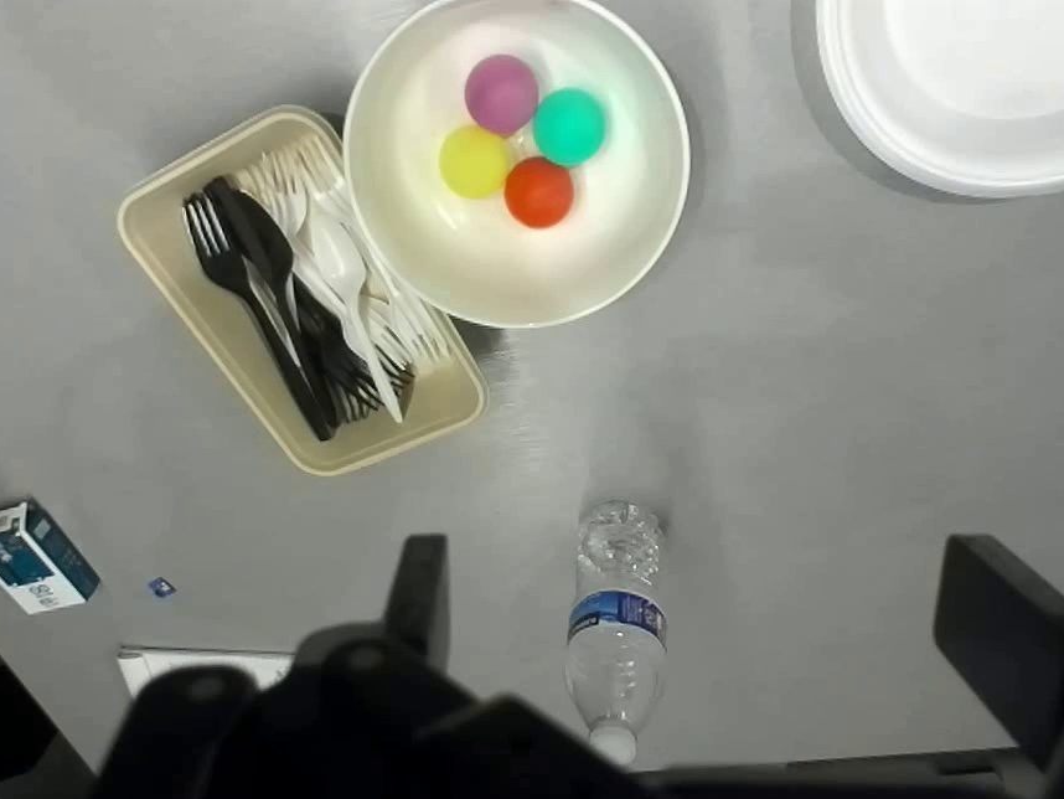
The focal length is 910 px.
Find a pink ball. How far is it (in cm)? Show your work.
Location: (500, 94)
Edges: (484, 128), (519, 58)
Size in pixels = sqrt((519 - 484)^2 + (128 - 58)^2) = 78 px
Actual size ≈ 3.9 cm
Depth = focal length * actual size / size in pixels = 910 * 3.9 / 78 = 45.5 cm
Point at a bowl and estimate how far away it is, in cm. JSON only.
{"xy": [572, 276], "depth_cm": 52.0}
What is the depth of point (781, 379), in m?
0.591
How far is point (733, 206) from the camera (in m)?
0.531
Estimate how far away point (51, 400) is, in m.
0.659
